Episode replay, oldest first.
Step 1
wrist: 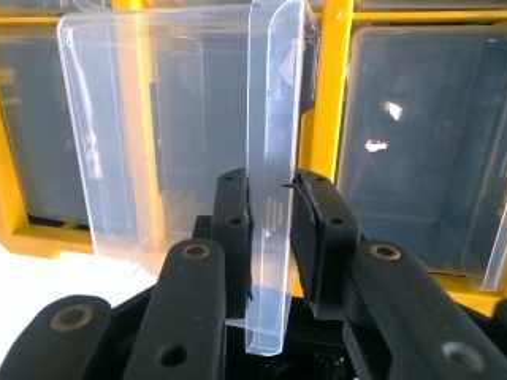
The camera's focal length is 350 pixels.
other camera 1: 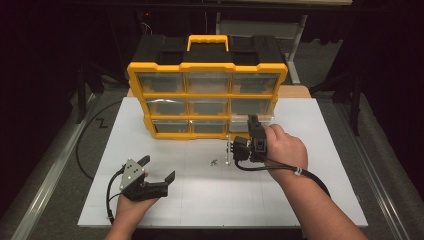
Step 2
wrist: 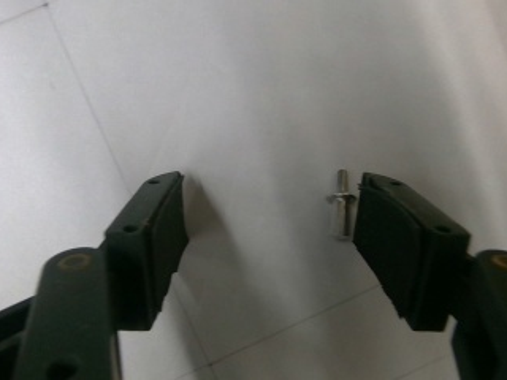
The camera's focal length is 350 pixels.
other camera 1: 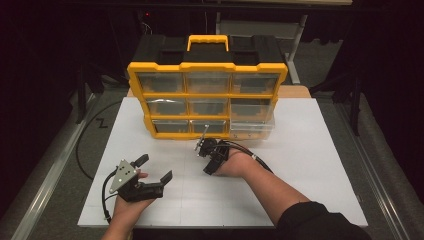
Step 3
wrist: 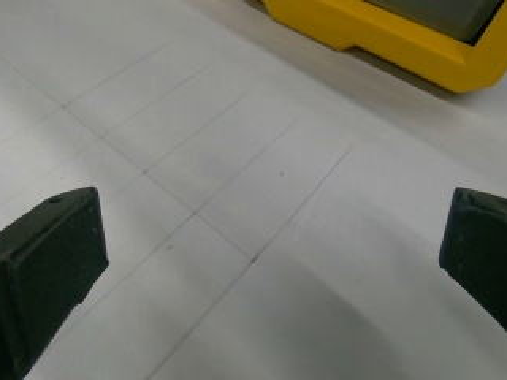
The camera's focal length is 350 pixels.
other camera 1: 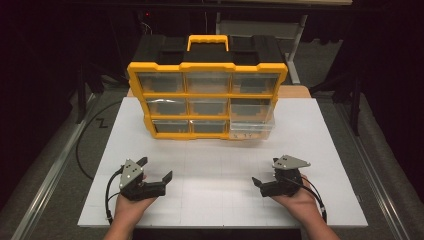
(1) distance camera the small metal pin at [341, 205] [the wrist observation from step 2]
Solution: 11.0 centimetres
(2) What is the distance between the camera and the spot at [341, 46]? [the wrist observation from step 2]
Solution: 10.8 centimetres
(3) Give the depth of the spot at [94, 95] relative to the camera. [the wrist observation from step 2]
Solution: 10.4 centimetres
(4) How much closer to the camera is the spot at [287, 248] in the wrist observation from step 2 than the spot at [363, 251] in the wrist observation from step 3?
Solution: 2.2 centimetres
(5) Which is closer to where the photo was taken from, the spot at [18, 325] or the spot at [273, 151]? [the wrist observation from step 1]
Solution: the spot at [273, 151]
